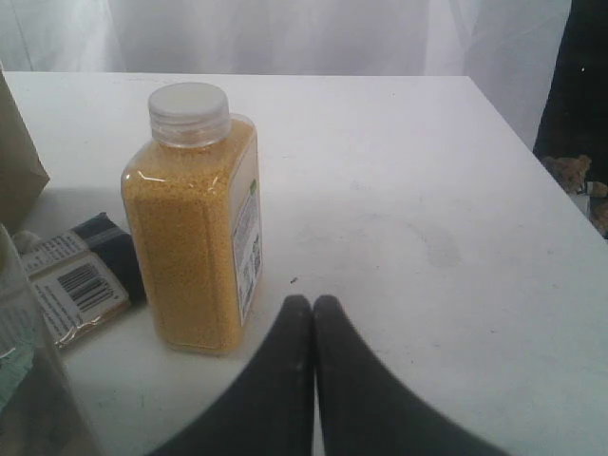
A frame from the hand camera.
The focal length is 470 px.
Operator: How long would the yellow white-capped bottle be if I held it up to a ruler?
Robot: About 16.5 centimetres.
Operator: From the camera, how far is the yellow white-capped bottle?
Robot: About 24.1 centimetres.
